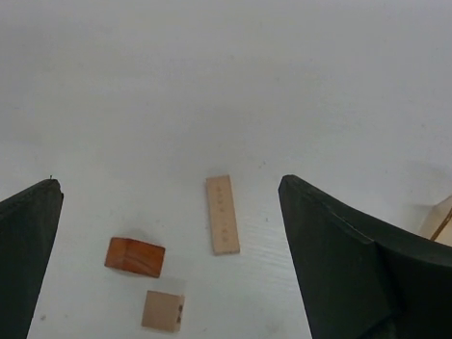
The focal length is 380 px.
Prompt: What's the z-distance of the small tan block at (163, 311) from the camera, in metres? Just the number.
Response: 0.331

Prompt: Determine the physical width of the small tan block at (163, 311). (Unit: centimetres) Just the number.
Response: 3.2

